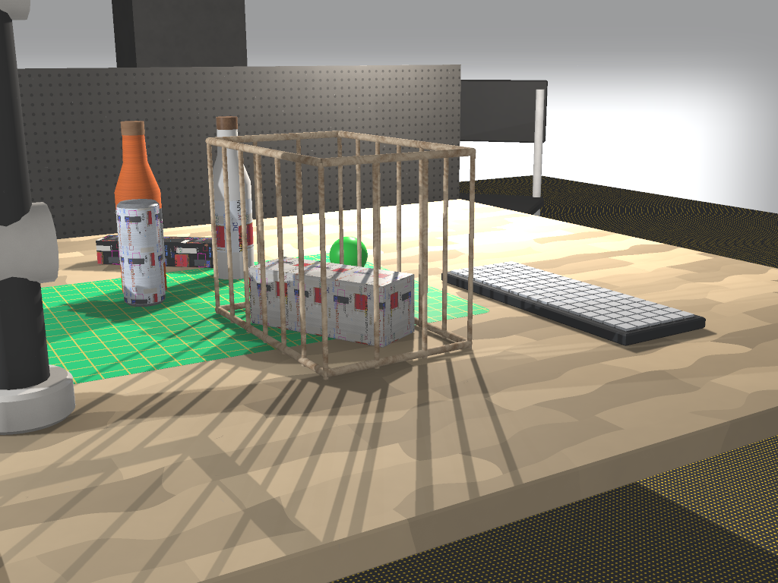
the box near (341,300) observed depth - 101.2 cm.
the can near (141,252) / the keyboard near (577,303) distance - 55.3 cm.
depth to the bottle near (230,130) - 127.3 cm.
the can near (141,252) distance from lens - 114.6 cm.
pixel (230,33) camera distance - 352.1 cm.
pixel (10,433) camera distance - 76.9 cm.
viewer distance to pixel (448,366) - 93.6 cm.
